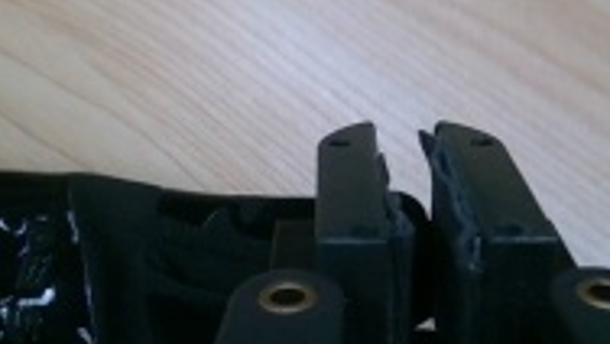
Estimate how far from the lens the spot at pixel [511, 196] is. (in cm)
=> 8.3 centimetres
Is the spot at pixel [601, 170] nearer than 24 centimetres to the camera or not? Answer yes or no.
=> Yes
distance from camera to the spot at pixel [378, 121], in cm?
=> 18.6 centimetres
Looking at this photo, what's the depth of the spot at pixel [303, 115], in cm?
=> 18.9 centimetres
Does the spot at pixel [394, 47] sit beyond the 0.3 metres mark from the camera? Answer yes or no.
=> No
